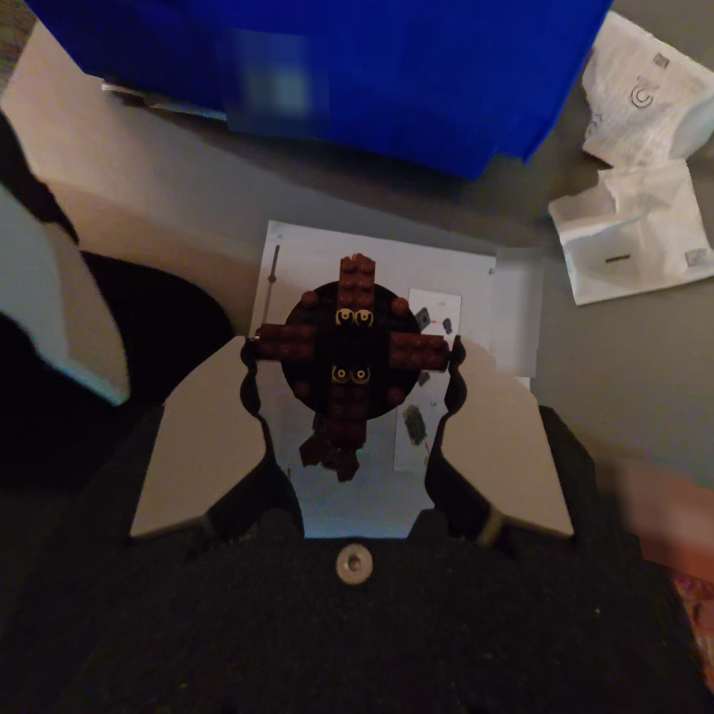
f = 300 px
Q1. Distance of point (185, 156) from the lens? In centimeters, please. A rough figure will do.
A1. About 20 centimeters from the camera.

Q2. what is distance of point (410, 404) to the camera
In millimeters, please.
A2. About 181 millimeters.

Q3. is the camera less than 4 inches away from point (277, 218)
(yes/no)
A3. no

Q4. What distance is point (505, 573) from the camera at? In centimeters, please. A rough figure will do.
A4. 5 centimeters from the camera.

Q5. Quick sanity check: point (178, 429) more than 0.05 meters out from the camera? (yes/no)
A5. yes

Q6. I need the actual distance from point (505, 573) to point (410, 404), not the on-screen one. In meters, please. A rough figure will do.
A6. Looks like 0.13 meters.

